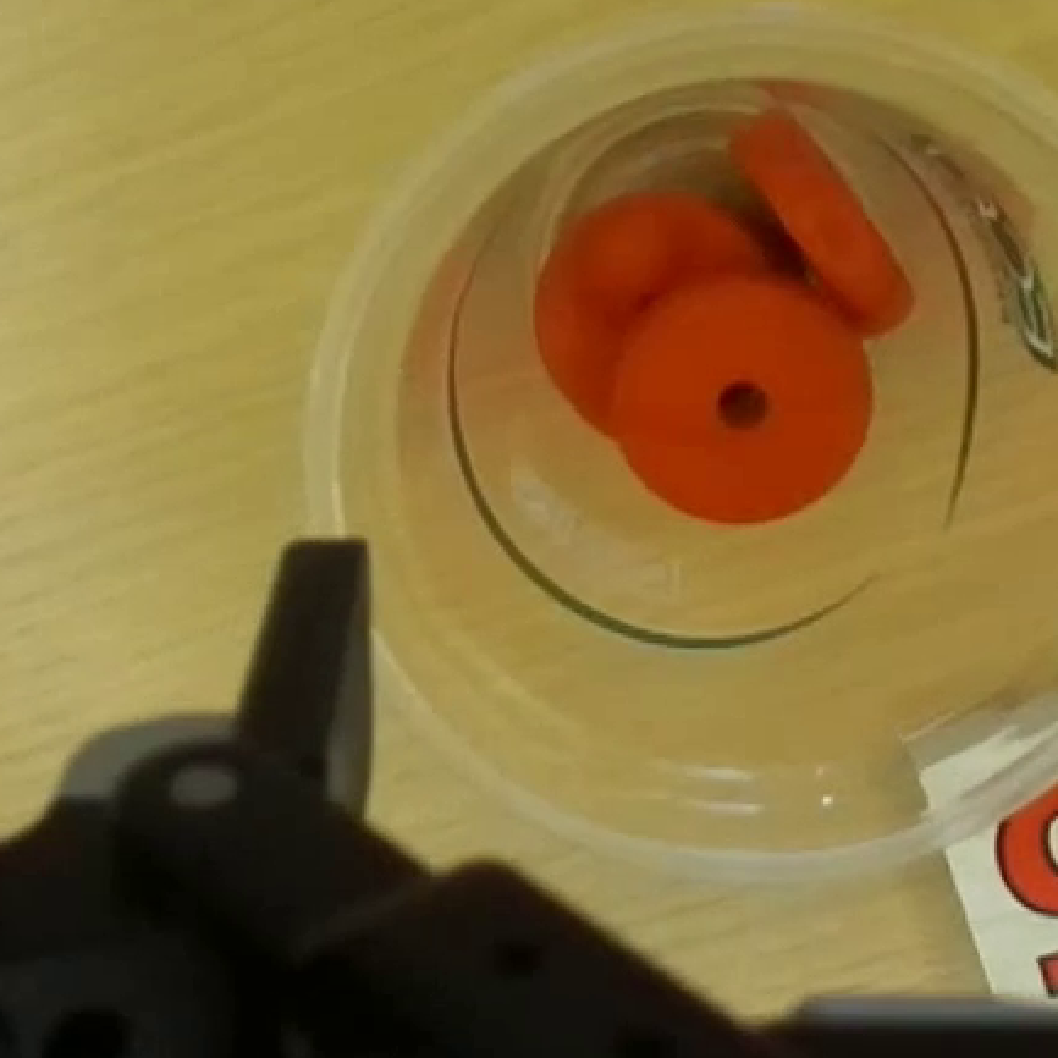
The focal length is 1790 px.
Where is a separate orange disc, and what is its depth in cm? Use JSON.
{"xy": [744, 357], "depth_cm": 26.4}
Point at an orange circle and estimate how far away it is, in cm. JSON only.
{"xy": [646, 243], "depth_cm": 26.1}
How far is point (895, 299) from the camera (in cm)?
26.1
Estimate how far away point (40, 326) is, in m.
0.30
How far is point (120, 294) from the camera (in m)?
0.29
